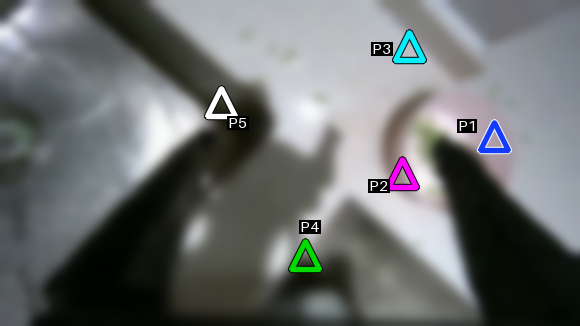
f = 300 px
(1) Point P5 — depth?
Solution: roughly 29.1 centimetres
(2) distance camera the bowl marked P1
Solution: roughly 32.1 centimetres
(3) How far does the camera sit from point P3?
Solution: roughly 32.3 centimetres
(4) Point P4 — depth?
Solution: roughly 29.5 centimetres
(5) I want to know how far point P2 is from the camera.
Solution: roughly 30.7 centimetres
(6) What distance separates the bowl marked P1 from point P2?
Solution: roughly 11.4 centimetres
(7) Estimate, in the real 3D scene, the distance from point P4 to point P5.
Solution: roughly 17.4 centimetres
